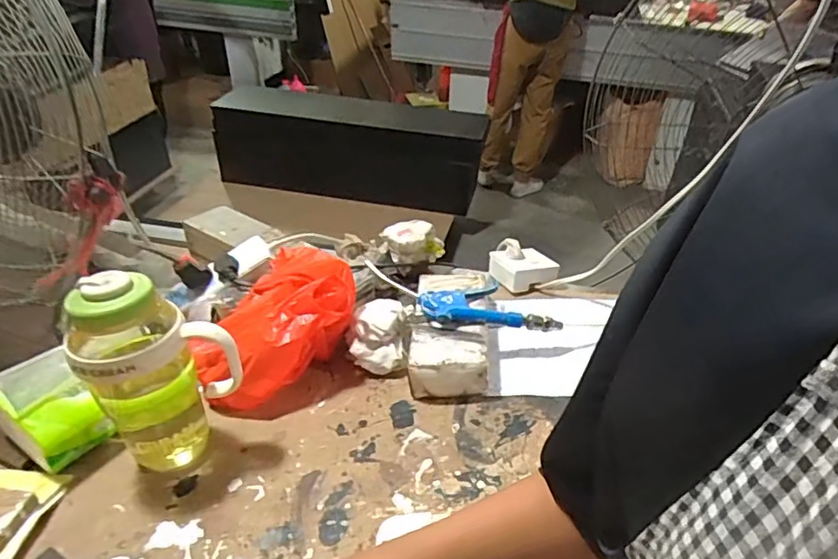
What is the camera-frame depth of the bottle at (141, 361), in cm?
56.1
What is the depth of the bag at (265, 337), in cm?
70.0
